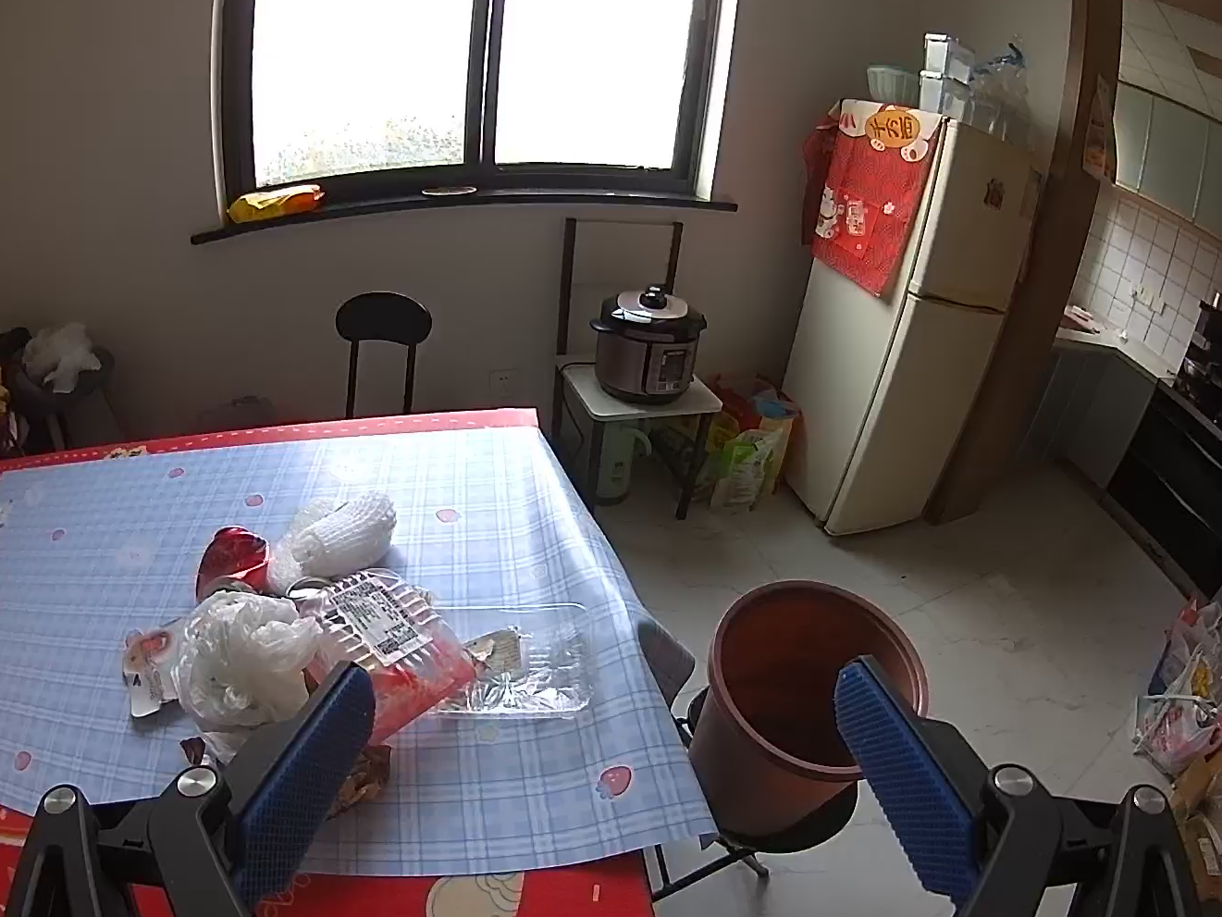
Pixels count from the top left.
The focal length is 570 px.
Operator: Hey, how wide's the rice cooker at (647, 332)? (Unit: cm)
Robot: About 27.2 cm, judging by the image.
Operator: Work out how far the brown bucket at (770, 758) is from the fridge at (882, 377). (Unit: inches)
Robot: It comes to 51.3 in.
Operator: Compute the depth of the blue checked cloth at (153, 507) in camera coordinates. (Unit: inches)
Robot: The blue checked cloth at (153, 507) sits about 24.2 in away.
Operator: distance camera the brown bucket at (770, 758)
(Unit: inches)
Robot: It's about 18.9 in away.
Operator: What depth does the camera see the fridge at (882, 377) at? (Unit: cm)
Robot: Roughly 144.9 cm from the viewpoint.
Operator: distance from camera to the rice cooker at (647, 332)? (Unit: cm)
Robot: Somewhere near 136.8 cm.
